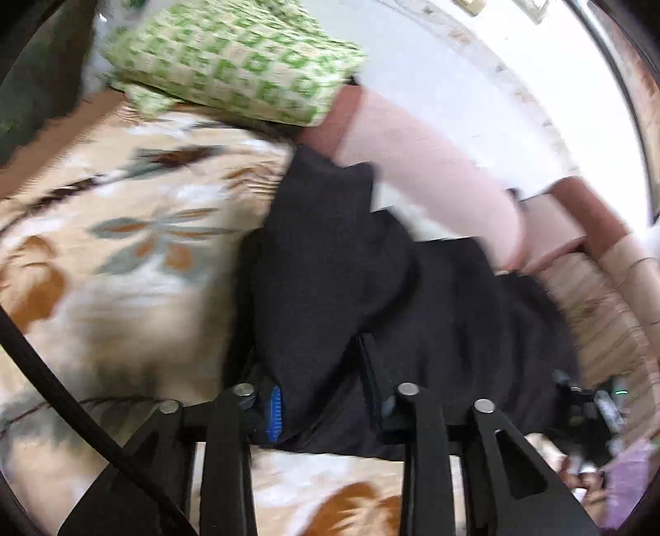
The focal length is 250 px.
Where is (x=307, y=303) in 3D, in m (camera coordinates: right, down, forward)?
(-0.012, 0.016, 0.143)

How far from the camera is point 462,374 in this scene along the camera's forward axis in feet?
0.61

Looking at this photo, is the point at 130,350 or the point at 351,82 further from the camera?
the point at 351,82

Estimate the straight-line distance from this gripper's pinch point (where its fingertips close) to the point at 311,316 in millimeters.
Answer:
18

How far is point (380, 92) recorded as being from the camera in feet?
2.01

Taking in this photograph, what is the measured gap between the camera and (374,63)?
1.780 feet

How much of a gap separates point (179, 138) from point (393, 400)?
455 millimetres

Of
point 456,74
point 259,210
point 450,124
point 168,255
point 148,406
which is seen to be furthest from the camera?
point 450,124

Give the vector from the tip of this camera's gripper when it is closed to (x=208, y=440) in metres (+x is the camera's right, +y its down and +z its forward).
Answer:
(-0.032, 0.010, -0.078)

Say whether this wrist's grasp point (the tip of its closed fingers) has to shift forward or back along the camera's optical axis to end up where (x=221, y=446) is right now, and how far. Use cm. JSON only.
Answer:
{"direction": "back", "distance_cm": 7.9}

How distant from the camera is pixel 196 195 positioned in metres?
0.29

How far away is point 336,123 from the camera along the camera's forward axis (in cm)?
46.1

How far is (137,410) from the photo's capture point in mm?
124

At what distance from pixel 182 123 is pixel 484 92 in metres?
0.87

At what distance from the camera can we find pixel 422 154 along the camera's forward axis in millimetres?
516

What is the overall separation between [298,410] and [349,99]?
0.58 meters

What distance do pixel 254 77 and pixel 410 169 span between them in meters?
0.38

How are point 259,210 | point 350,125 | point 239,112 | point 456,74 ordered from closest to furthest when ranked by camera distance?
point 259,210, point 239,112, point 350,125, point 456,74

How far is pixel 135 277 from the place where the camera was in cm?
18.7

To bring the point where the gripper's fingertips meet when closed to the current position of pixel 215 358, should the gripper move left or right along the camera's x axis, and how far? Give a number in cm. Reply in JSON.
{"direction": "left", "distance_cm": 9.3}

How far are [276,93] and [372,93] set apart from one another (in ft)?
1.11

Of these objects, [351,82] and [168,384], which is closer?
[168,384]

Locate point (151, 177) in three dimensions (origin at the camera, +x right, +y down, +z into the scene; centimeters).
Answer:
(-24.1, -13.4, 26.5)

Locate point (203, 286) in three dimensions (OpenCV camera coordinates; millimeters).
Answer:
(-117, 11, 218)

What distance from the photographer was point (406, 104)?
2.079 ft

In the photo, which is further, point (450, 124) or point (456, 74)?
point (450, 124)

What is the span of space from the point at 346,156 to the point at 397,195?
166 mm
